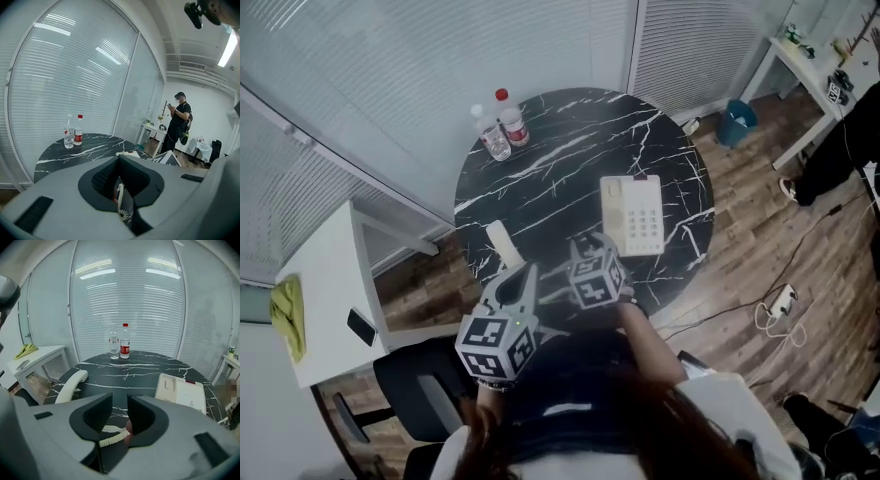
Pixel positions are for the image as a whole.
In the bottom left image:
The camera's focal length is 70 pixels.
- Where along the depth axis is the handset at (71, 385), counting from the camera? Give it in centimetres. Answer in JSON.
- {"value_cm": 20.3}
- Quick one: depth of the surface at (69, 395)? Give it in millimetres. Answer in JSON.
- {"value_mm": 174}
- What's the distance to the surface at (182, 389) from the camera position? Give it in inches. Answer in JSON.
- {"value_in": 6.0}
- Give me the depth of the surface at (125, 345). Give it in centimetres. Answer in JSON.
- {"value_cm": 42.9}
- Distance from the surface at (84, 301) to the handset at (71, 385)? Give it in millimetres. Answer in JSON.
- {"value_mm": 706}
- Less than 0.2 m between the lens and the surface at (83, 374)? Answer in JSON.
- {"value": false}
